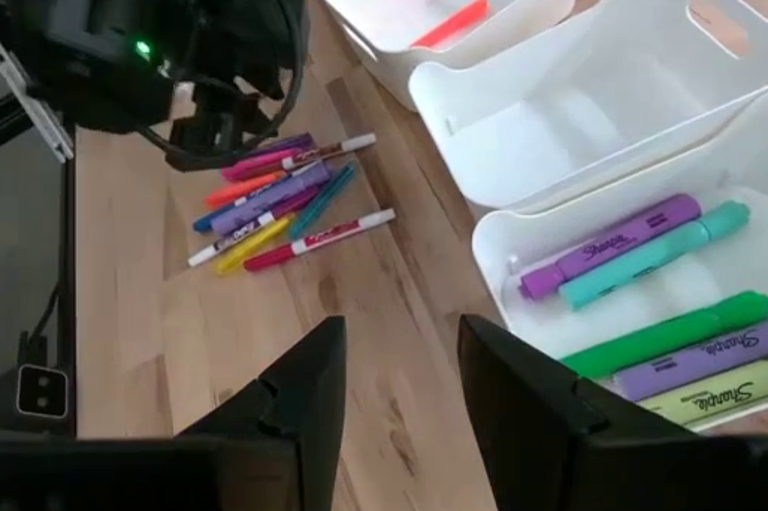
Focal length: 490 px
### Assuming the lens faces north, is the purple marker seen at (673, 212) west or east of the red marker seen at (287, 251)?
east

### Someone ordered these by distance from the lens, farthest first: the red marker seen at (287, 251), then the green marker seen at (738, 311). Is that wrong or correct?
correct

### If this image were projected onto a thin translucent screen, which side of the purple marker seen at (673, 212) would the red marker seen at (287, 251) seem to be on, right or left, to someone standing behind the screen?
right

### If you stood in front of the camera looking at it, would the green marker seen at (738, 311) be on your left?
yes

